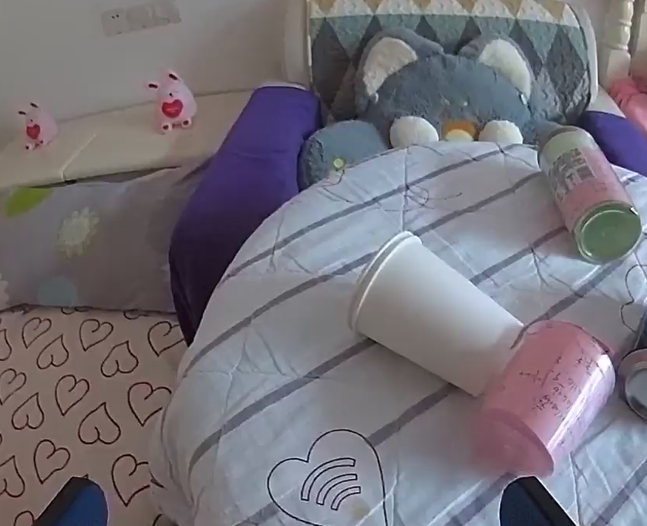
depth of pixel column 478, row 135 897 mm
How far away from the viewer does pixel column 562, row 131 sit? 409 mm
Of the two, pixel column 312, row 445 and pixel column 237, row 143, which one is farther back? pixel column 237, row 143
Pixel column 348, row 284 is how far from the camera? 350 mm
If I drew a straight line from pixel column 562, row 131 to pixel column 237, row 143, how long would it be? 580 mm
